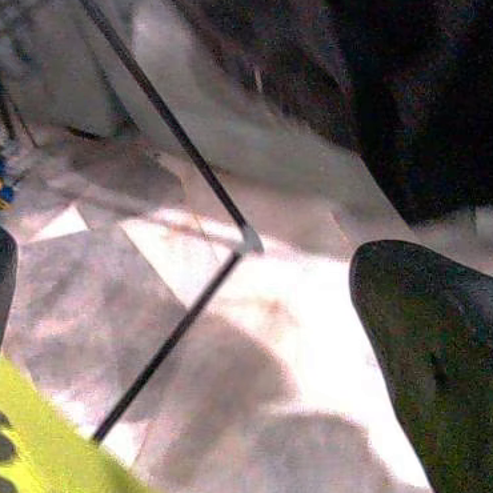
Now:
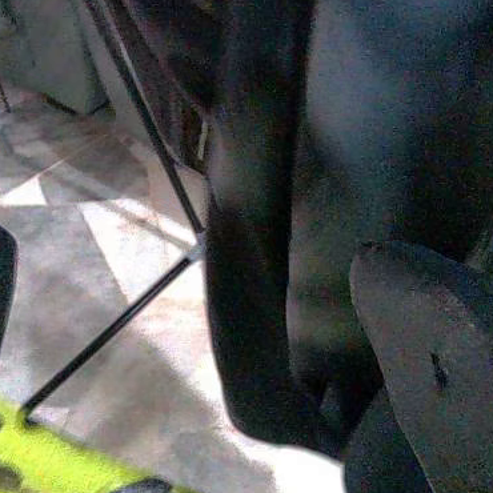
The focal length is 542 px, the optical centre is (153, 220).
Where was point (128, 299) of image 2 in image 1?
[185, 305]
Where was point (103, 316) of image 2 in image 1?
[163, 326]
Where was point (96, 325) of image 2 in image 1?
[158, 336]
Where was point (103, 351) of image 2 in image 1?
[169, 359]
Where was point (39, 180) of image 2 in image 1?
[76, 207]
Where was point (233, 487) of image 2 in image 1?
[329, 473]
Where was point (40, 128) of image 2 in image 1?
[69, 159]
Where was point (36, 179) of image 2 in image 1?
[73, 207]
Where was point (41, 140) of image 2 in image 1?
[72, 170]
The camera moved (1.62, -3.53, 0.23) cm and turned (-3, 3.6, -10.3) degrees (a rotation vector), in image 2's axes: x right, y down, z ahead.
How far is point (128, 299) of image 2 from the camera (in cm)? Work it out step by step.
Match in image 1: (185, 305)
Lens distortion: small
With the camera's turn undone = (185, 305) rotated by (3, -3.6, 10.3) degrees = (138, 277)
Shift in y = 277 - 299 = -22 px
Pixels from centre = 277 - 220 = 57 px
Depth = (focal length * move down - pixels from centre * move ahead) / shift = (542 * (-3.53) - 57 * 0.23) / (-22) = (-1913.26 - 13.11) / (-22) = -1926.37 / (-22) = 87.6 cm
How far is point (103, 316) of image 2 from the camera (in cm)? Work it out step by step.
Match in image 1: (163, 326)
Lens distortion: small
With the camera's turn undone = (163, 326) rotated by (3, -3.6, 10.3) degrees = (113, 294)
Shift in y = 294 - 316 = -22 px
Pixels from centre = 294 - 220 = 74 px
Depth = (focal length * move down - pixels from centre * move ahead) / shift = (542 * (-3.53) - 74 * 0.23) / (-22) = (-1913.26 - 17.02) / (-22) = -1930.28 / (-22) = 87.7 cm
